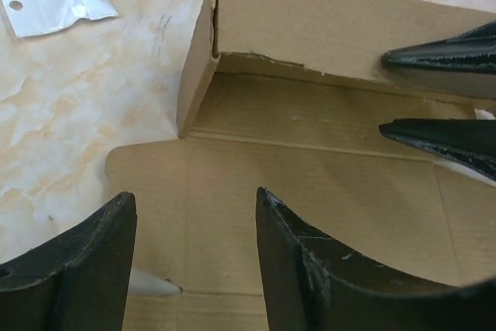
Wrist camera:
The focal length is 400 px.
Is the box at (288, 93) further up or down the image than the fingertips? up
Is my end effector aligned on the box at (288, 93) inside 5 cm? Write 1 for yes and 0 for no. 0
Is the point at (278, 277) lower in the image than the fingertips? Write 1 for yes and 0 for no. 1
